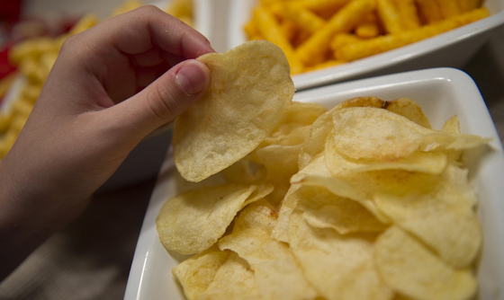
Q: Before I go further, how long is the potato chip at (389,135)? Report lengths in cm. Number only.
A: 6.0
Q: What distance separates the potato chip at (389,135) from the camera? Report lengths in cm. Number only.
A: 14.2
